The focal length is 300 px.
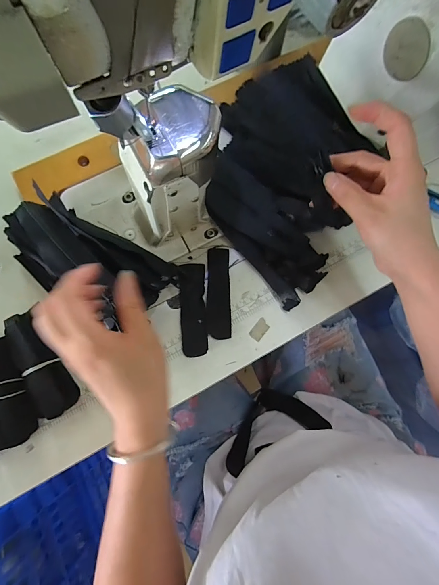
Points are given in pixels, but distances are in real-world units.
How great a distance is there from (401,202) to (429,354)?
6.66 inches

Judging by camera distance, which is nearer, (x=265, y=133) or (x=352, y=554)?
(x=352, y=554)

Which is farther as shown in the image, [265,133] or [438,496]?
[265,133]

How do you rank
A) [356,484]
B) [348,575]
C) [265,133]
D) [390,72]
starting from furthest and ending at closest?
[265,133], [390,72], [356,484], [348,575]

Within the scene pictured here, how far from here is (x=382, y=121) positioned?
244mm

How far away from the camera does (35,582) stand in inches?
18.27

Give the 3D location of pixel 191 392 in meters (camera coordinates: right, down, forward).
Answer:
(-0.033, 0.118, 0.353)

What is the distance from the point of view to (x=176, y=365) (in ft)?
1.180

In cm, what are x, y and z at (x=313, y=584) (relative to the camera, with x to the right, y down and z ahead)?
(5.9, 18.4, 18.8)

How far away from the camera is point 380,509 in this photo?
0.212 m

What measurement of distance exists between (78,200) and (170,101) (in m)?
0.223

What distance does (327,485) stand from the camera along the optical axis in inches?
9.62

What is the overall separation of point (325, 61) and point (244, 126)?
4.75 inches

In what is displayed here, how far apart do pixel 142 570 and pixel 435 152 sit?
0.613 metres

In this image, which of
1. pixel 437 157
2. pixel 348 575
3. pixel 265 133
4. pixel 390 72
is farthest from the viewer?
pixel 437 157

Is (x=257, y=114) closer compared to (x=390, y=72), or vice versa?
(x=390, y=72)

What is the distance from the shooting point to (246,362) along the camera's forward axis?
360mm

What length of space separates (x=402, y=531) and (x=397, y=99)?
1.248ft

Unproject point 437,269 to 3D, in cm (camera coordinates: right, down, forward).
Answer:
(18.5, -1.9, 25.4)

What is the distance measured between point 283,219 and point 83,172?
261mm

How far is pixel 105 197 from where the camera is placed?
0.381m

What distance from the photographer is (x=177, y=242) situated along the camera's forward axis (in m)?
0.372

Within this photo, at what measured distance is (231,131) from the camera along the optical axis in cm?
39.4
